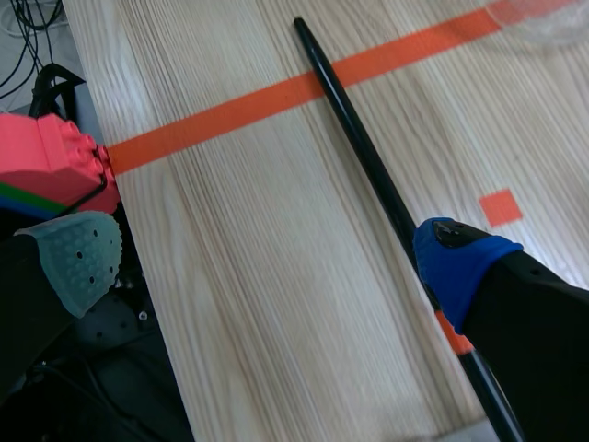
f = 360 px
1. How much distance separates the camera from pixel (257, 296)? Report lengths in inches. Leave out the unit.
8.0
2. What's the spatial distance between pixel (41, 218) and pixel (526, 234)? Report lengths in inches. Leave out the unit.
11.3
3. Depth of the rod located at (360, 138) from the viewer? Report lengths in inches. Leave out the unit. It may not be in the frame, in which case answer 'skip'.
8.2
